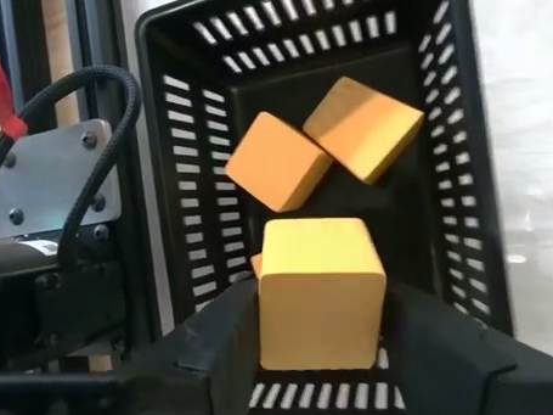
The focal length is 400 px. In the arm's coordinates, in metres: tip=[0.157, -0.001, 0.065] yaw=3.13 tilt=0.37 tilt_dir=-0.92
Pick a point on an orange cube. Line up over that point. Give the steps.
Orange cube: pixel (321, 292)
Spot straight below the gripper: (321, 291)
Error right in the picture ≈ 0.003 m
Error up in the picture ≈ 0.004 m
Picture right, in the arm's axes = (cos(yaw), sin(yaw)) = (cos(3.13), sin(3.13)) = (-1.000, 0.012)
Picture up, in the arm's axes = (-sin(yaw), cos(yaw)) = (-0.012, -1.000)
Move = error right × picture right + error up × picture up = 0.003 × (-1.000, 0.012) + 0.004 × (-0.012, -1.000) = (-0.003, -0.004) m
New position = tip + move = (0.157, -0.001) + (-0.003, -0.004) = (0.154, -0.005) m
Distance to move = √((-0.003)² + (-0.004)²) = 0.005 m
Lined up before the move (within 0.02 m)? 0.005 < 0.02, so yes
